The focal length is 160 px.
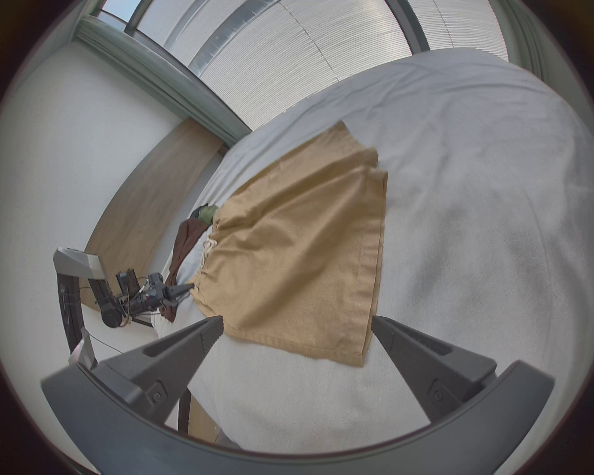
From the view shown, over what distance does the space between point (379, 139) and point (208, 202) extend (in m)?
0.783

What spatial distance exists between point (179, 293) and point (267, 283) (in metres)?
0.310

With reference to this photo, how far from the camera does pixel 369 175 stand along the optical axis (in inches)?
7.40

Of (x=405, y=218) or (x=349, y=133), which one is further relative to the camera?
(x=349, y=133)

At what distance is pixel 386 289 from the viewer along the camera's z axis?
0.151 m

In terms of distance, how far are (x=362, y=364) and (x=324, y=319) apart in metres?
0.065

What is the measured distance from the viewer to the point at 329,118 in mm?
426

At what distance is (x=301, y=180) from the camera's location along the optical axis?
0.891ft

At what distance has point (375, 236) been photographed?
18.3 centimetres

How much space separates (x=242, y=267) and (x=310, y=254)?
0.176 metres

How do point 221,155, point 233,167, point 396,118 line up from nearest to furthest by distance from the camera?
1. point 396,118
2. point 233,167
3. point 221,155

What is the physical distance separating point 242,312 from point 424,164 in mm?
364

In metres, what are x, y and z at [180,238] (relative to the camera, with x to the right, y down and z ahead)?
(-0.476, 0.001, 0.573)

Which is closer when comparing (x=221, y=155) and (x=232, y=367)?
(x=232, y=367)

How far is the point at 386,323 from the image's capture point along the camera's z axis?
76 mm

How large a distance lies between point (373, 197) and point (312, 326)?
17.8cm

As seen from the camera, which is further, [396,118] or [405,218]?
[396,118]

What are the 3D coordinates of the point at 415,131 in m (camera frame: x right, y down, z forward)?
(0.213, -0.192, 0.212)

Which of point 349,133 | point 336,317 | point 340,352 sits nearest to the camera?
point 340,352

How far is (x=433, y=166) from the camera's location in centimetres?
16.8

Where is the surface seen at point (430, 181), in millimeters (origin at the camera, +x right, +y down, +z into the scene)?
(174, -74, 163)

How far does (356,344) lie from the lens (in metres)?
0.140

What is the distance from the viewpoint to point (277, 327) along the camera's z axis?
0.208m
